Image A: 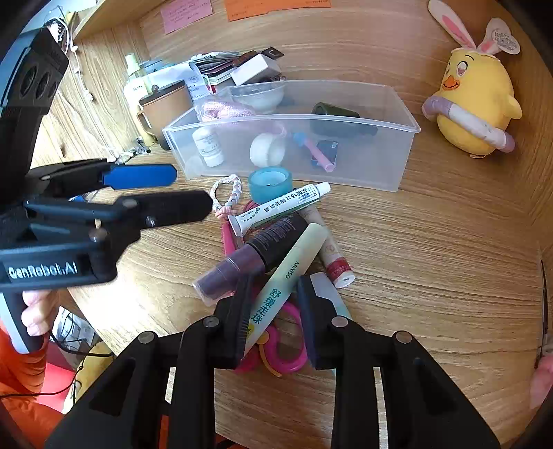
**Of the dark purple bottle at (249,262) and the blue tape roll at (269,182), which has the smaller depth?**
the dark purple bottle

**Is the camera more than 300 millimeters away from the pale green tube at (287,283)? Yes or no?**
no

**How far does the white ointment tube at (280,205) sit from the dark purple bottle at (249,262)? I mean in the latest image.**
53 millimeters

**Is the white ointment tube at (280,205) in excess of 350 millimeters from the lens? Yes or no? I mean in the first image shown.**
no

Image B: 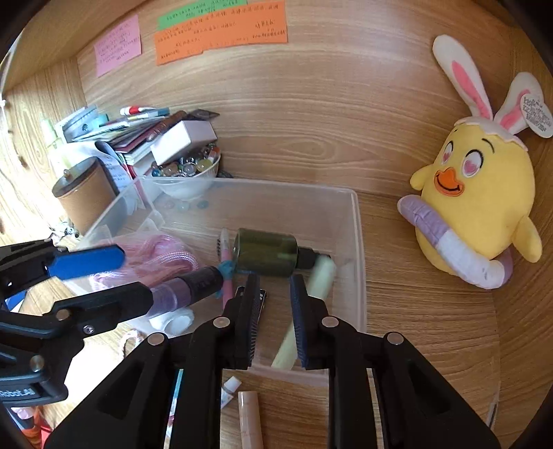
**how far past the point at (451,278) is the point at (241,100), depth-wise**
71 millimeters

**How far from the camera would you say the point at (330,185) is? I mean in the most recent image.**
314 millimeters

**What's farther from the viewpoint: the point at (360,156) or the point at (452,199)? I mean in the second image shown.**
the point at (360,156)

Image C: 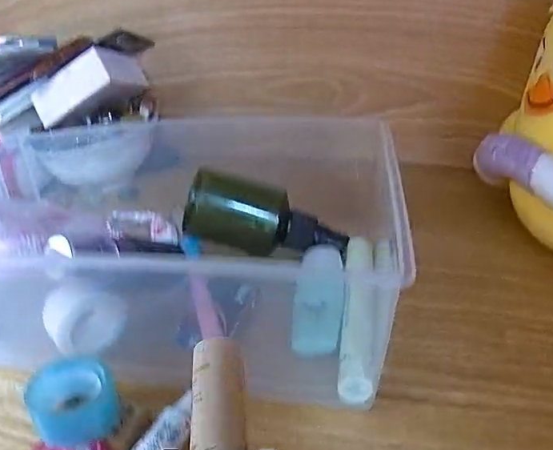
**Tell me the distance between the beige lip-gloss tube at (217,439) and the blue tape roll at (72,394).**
98 millimeters

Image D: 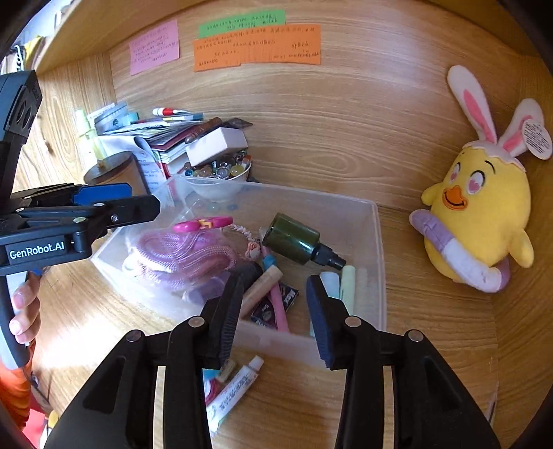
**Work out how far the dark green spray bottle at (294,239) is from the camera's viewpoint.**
217 millimeters

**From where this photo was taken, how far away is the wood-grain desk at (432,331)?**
165 millimeters

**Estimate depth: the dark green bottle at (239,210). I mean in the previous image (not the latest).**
273 millimeters

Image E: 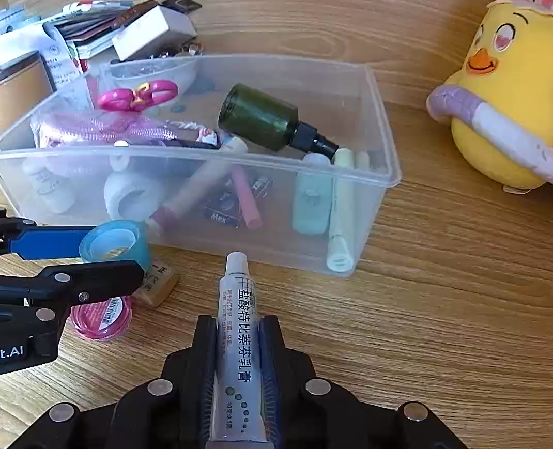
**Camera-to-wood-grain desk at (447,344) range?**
146 millimeters

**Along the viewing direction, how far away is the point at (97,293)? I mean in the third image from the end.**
182 millimeters

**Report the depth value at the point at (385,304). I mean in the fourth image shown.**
126 millimeters

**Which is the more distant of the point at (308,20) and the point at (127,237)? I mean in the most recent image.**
the point at (308,20)

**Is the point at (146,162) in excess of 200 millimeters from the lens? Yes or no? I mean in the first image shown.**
yes

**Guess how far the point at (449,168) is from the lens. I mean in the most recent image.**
262 millimeters

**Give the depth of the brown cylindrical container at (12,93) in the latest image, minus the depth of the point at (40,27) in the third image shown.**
-191 millimeters

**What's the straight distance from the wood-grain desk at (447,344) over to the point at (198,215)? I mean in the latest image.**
151 millimeters

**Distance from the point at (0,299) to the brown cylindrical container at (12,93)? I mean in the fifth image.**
271 millimeters

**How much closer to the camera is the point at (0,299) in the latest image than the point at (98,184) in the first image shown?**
33 millimeters

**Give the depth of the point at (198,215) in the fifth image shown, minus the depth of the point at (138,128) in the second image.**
-69 millimeters

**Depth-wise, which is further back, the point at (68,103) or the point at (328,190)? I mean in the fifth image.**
the point at (68,103)

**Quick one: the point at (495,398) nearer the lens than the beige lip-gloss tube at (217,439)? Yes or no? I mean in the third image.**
no

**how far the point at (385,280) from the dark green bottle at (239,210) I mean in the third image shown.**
130 millimeters

